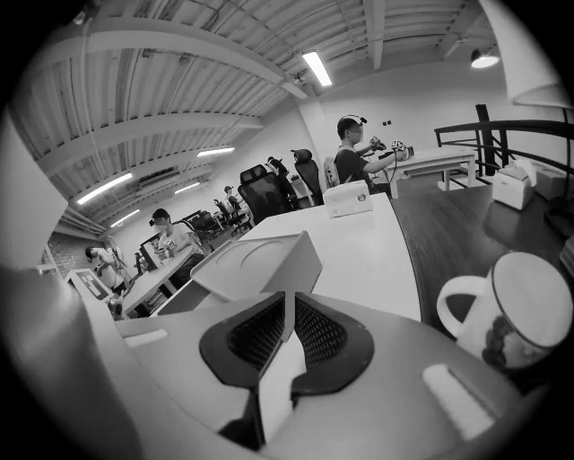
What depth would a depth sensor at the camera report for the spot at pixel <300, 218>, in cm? That's 52 cm.
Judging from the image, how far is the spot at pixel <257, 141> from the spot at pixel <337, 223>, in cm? My estimate is 449 cm.
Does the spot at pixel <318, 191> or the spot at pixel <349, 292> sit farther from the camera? My answer is the spot at pixel <318, 191>.
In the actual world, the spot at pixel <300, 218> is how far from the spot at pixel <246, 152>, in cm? My estimate is 459 cm.
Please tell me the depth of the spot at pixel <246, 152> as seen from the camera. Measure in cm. Maybe 408 cm.
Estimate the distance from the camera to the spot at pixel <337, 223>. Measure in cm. Depth: 37 cm.
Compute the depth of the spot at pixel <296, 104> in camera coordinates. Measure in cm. 289 cm.
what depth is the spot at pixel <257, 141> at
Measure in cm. About 379 cm from the camera.
